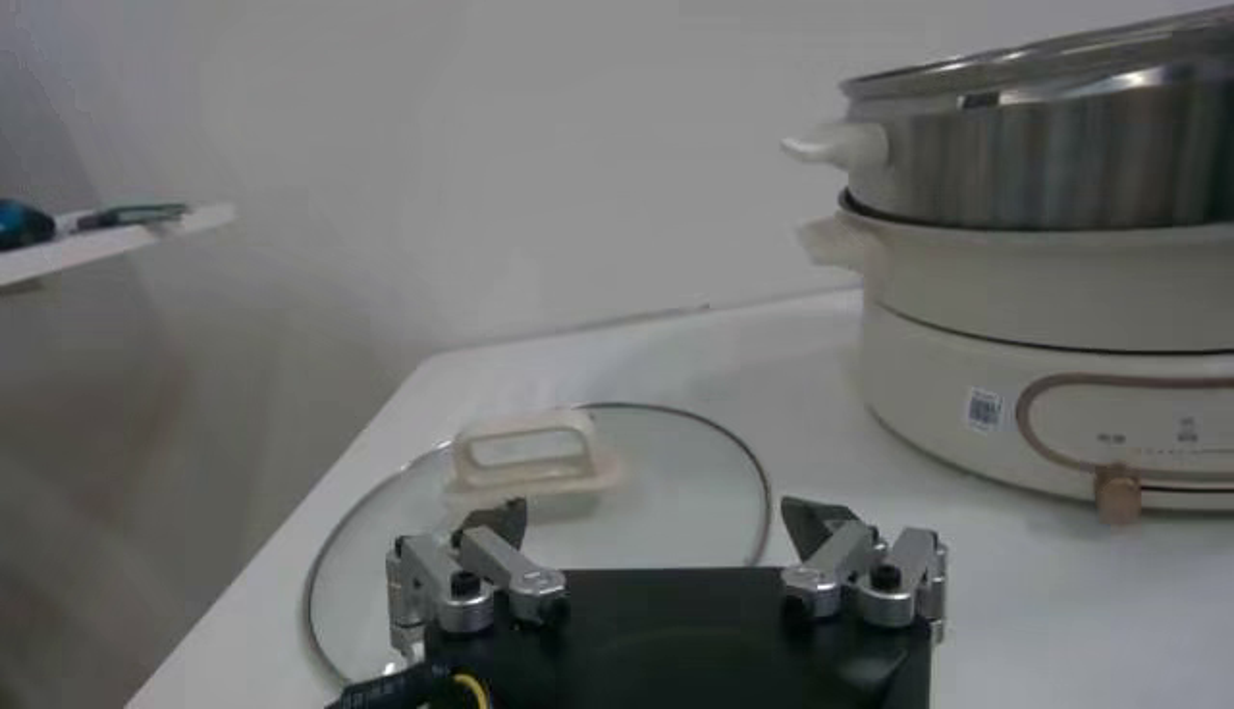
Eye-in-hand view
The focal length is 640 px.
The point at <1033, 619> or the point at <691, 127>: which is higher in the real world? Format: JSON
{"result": "point at <691, 127>"}
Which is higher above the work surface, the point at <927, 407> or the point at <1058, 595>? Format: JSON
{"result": "point at <927, 407>"}
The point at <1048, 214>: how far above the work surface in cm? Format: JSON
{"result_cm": 15.5}
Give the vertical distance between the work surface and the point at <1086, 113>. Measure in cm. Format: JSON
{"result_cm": 19.6}
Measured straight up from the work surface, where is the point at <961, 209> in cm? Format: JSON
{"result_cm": 15.6}
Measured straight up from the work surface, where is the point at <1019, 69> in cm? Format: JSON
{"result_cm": 21.6}
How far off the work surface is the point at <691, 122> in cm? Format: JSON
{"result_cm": 20.0}
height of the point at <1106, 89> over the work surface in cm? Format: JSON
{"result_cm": 20.4}
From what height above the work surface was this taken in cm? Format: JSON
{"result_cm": 23.2}
